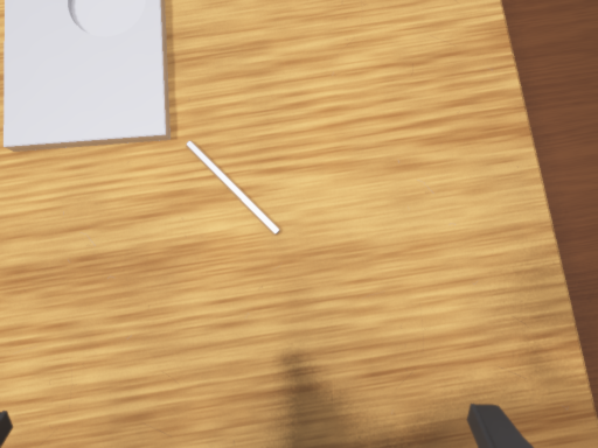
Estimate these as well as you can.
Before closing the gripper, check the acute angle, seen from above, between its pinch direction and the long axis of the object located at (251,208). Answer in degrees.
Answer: 46 degrees
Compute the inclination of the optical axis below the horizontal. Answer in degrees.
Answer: 82 degrees
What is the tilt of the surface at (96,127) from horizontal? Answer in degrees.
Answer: 0 degrees
